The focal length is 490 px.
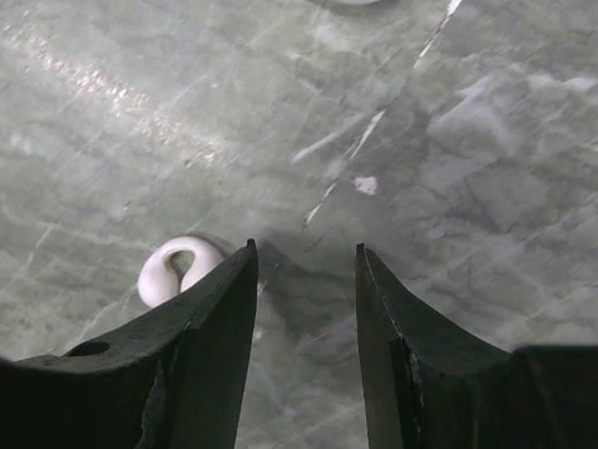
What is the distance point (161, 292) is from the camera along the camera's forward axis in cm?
15.4

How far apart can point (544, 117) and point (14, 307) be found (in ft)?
0.59

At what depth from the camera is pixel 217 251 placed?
15.6cm

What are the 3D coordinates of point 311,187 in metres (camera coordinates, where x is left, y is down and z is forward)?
(-0.004, -0.011, 0.147)

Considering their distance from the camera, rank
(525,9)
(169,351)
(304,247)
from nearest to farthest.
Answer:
(169,351)
(525,9)
(304,247)

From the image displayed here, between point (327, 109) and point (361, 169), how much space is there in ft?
0.07

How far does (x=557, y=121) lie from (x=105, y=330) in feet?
0.51

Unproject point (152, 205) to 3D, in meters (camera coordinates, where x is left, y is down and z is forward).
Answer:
(0.045, -0.006, 0.154)

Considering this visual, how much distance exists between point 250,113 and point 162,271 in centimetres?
5.6

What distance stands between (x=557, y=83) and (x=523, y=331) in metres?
0.08

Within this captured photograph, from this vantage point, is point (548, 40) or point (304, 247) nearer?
point (548, 40)

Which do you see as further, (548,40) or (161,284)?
(161,284)

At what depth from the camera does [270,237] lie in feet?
0.50

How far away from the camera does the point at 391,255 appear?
0.497 feet

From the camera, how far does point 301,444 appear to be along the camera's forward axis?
0.582 feet

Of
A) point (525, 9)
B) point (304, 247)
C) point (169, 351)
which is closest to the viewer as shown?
point (169, 351)

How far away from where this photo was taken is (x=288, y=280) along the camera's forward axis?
15.8 cm

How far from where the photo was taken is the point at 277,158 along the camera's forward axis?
0.14 metres

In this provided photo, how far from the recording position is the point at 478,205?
144 mm

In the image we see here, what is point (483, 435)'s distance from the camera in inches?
1.64

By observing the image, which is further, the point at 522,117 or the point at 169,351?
the point at 522,117

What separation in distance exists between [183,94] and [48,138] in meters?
0.04

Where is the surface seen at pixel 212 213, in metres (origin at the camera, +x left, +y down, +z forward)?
(0.026, -0.003, 0.153)
